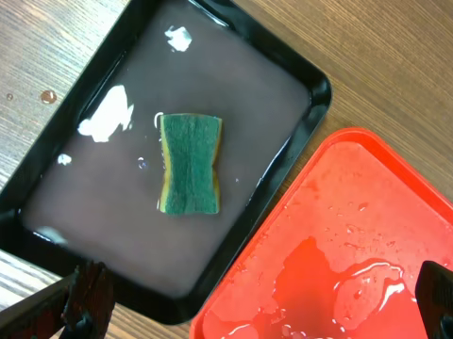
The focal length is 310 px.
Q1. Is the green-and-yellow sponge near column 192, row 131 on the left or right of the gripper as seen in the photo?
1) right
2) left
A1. 2)

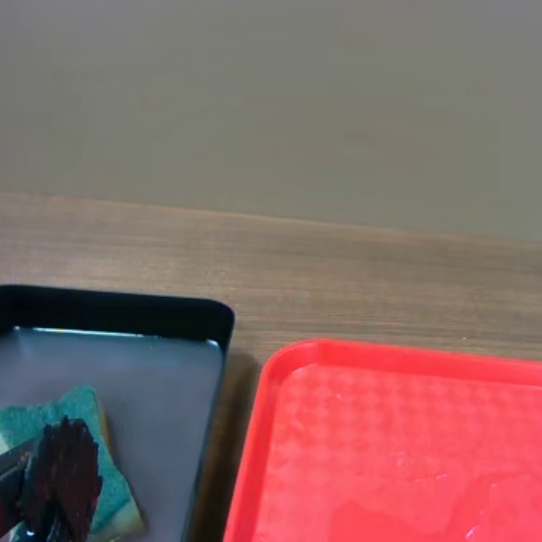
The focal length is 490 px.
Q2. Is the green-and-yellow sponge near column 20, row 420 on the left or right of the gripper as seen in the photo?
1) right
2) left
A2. 2)

